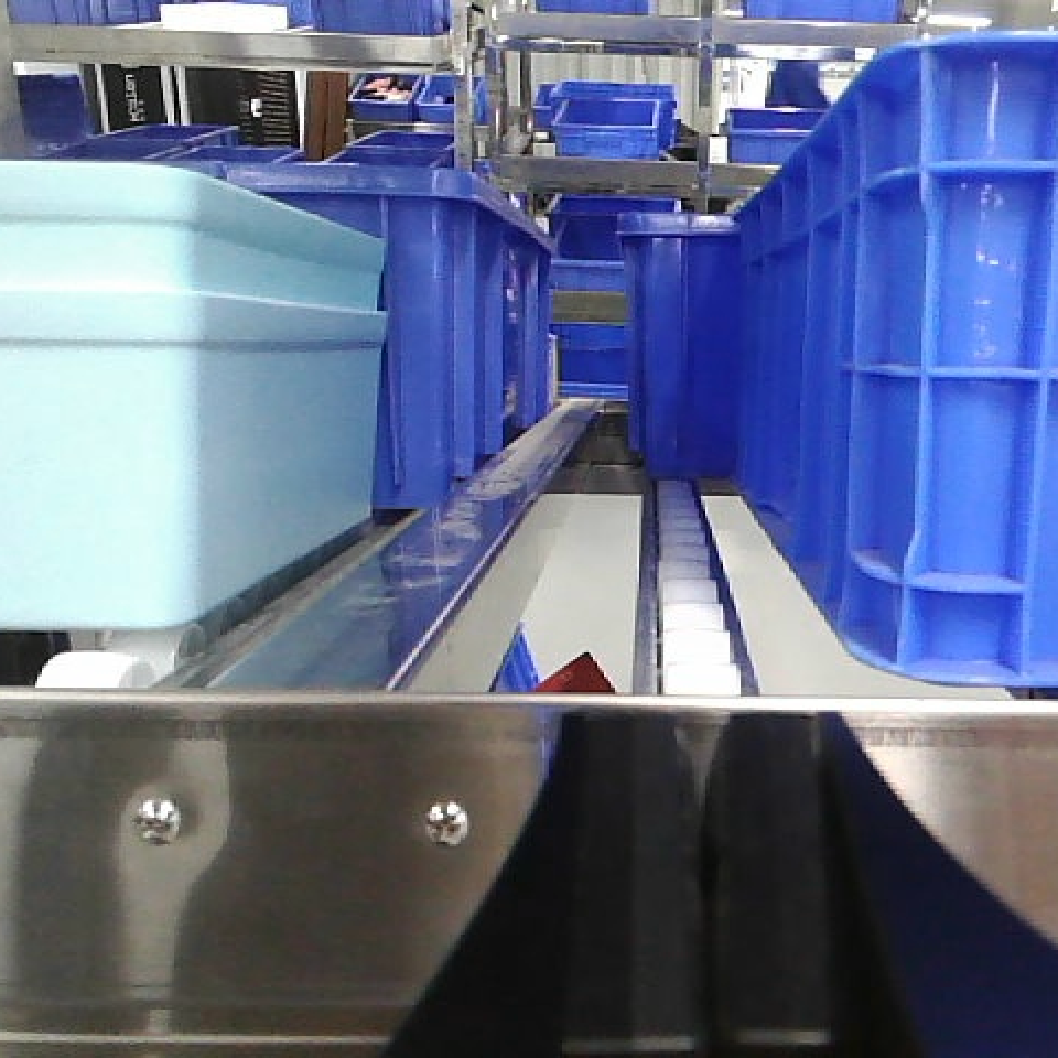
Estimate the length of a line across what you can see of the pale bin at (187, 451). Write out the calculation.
Physical size: about 12.3 cm
Edges: (187, 173), (187, 622)
Size in pixels = 622 - 173 = 449 px
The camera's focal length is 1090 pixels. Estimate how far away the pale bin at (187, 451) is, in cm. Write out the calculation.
Distance from the camera = focal length * physical size / size in pixels = 1090 * 12.3 / 449 = 29.9 cm
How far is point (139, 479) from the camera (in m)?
0.297
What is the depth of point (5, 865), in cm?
22.4
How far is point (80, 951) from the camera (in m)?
0.224
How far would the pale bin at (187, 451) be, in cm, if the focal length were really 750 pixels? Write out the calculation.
Distance from the camera = focal length * physical size / size in pixels = 750 * 12.3 / 449 = 20.5 cm
